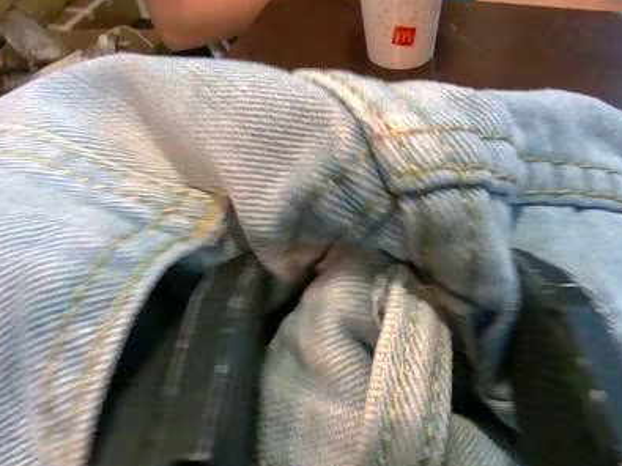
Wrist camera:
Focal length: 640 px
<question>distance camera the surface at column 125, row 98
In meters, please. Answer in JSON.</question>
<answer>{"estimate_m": 0.114}</answer>
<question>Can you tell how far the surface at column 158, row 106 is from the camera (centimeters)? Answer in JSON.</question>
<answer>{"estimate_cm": 10.8}</answer>
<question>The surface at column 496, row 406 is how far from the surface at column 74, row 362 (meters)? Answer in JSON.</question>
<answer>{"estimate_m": 0.059}</answer>
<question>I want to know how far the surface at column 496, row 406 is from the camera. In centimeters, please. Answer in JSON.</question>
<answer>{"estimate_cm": 9.5}</answer>
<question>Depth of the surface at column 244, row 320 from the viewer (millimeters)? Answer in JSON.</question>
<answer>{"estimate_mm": 88}</answer>
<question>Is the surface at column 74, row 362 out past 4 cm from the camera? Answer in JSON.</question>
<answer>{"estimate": true}</answer>
